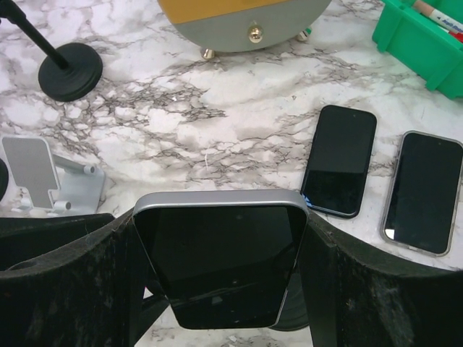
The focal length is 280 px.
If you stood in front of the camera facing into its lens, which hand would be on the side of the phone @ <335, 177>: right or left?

Left

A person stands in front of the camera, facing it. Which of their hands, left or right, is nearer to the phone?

Left

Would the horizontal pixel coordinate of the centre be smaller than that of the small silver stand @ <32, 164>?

No

